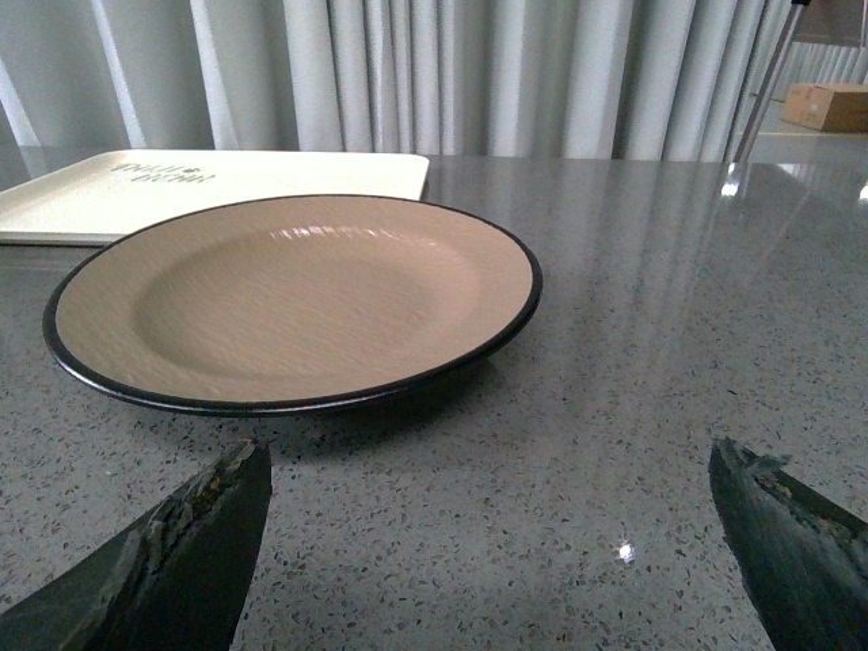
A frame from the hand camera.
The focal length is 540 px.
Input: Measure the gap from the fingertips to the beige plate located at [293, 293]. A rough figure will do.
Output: 9 inches
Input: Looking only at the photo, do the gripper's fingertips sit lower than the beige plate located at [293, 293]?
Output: yes
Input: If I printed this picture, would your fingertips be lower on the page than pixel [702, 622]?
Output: no
